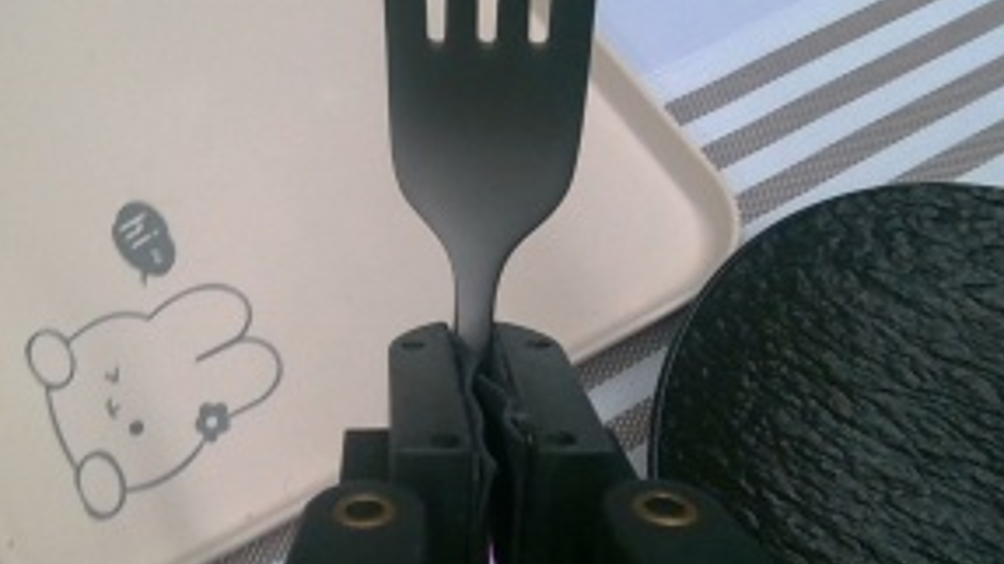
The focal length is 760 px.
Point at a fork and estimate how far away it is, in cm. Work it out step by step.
Location: (484, 92)
Endpoints: (393, 138), (578, 138)
Apparent span = 578 − 393 = 185 px
Actual span ≈ 2.5 cm
Depth = focal length × actual span / apparent span = 760 × 2.5 / 185 = 10.3 cm
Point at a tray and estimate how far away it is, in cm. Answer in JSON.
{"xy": [152, 260], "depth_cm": 26.1}
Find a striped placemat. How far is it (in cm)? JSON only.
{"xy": [953, 68], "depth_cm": 29.2}
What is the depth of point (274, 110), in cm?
28.6
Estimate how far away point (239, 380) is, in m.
0.243
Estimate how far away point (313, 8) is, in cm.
30.6
